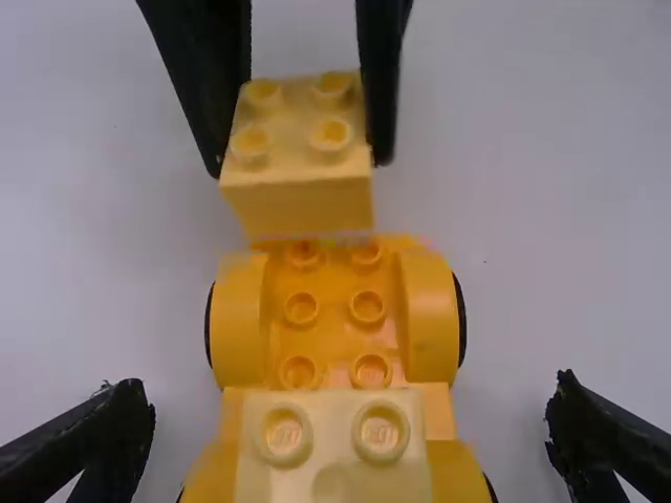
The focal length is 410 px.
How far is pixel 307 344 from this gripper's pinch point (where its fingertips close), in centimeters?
1.6

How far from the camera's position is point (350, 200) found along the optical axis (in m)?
0.089

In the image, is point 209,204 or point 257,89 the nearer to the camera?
point 257,89

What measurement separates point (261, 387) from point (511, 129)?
5.75 inches

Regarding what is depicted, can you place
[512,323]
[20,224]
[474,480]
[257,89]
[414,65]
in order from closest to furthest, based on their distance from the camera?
[474,480], [257,89], [512,323], [20,224], [414,65]

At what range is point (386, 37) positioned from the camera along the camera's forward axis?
7.6 cm

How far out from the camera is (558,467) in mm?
91

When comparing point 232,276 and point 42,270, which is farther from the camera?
point 42,270

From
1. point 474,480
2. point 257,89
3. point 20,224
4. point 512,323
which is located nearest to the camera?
point 474,480

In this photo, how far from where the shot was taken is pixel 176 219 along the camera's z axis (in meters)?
0.148

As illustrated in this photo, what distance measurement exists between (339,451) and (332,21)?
0.730 feet

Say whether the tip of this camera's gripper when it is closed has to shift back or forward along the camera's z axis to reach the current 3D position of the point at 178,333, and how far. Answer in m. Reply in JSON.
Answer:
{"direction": "forward", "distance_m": 0.028}

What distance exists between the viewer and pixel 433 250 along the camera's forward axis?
0.345 ft

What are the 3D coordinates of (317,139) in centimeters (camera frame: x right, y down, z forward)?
(-0.6, -2.4, 8.6)

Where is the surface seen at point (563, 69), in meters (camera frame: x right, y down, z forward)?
(0.106, -0.090, 0.196)

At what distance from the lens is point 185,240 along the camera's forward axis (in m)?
0.142

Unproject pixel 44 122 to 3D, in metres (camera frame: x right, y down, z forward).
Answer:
(-0.132, -0.059, 0.178)

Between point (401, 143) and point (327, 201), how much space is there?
0.296ft

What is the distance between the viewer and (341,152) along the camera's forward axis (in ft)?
0.275

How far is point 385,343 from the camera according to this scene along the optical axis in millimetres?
97

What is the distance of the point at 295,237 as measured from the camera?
103mm

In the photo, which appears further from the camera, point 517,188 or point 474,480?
point 517,188

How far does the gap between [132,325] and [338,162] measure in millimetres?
86

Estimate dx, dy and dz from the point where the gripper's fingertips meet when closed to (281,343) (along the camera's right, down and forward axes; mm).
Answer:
(-16, -13, 3)

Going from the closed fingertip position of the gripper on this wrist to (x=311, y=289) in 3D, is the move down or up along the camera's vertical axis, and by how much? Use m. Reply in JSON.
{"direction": "up", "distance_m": 0.026}

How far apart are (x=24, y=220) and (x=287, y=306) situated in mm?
116

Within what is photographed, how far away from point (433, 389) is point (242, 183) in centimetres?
6.0
